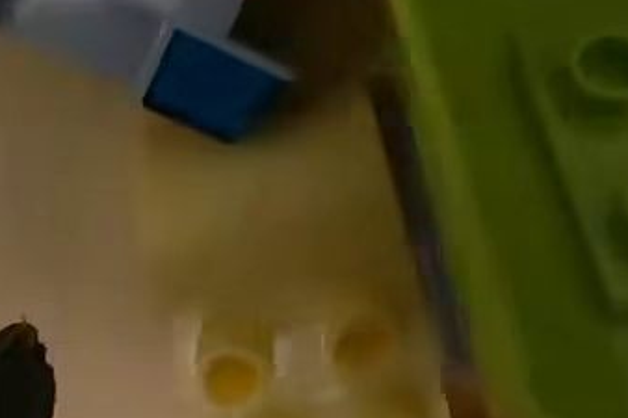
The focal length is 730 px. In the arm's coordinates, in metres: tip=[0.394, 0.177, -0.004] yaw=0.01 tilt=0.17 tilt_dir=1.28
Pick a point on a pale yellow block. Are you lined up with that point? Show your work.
Pale yellow block: at (292, 368)
Spot straight below the gripper: (311, 366)
Gap right in the picture ≈ -0.003 m
Gap up in the picture ≈ 0.002 m
Picture right, in the arm's axes = (cos(yaw), sin(yaw)) = (cos(0.01), sin(0.01)) = (1.000, 0.010)
Picture up, in the arm's axes = (-sin(yaw), cos(yaw)) = (-0.010, 1.000)
Move = gap right * picture right + gap up * picture up = -0.003 * (1.000, 0.010) + 0.002 * (-0.010, 1.000) = (-0.003, 0.002) m
New position = tip + move = (0.394, 0.177) + (-0.003, 0.002) = (0.391, 0.179) m
Length of the move = sqrt((-0.003)^2 + 0.002^2) = 0.004 m
Lined up (within 0.02 m)? 0.004 < 0.02, so yes
